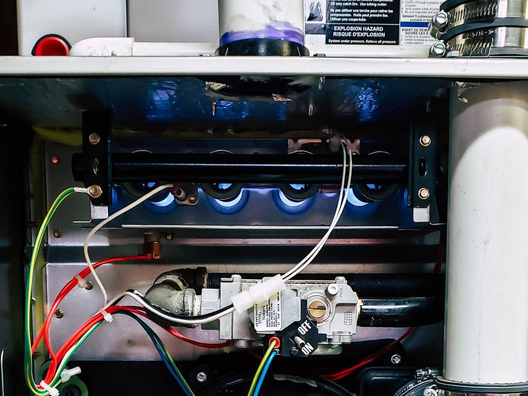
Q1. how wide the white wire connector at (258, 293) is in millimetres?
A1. 13 millimeters

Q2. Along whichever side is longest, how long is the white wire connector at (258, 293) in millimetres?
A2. 39 millimeters

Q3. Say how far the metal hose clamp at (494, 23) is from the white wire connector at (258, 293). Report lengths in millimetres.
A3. 237 millimeters

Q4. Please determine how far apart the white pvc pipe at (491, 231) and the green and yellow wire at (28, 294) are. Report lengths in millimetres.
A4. 334 millimeters

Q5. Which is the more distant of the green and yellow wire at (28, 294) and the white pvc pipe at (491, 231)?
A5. the green and yellow wire

